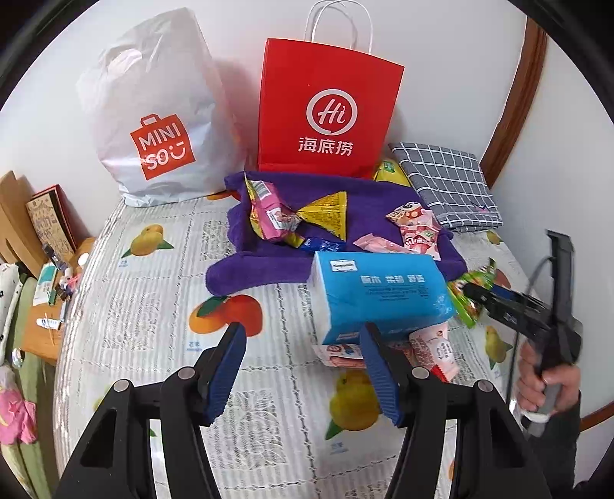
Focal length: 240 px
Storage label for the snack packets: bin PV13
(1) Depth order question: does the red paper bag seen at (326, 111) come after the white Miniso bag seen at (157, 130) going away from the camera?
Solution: yes
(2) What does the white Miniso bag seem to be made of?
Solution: It seems to be made of thin plastic.
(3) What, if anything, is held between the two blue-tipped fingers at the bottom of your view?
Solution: Nothing; they're empty.
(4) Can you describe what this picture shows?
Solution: A table with a fruit-patterned cover holds a purple cloth, colourful snack packets, a blue box, a folded checked cloth, and white and red shopping bags, with black gripper parts and a hand holding a device in view.
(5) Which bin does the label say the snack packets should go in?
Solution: The label says they should go in bin PV13.
